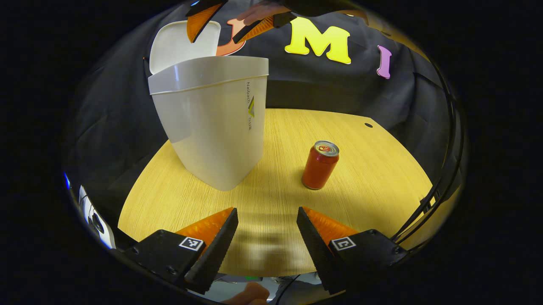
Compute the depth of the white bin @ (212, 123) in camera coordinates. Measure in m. 0.167 m
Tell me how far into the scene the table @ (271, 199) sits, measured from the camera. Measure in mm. 267 mm
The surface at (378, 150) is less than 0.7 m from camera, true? yes
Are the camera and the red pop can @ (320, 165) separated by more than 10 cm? yes
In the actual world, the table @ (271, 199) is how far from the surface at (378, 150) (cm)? 48.3 cm
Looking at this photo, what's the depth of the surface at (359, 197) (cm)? 26.2 cm
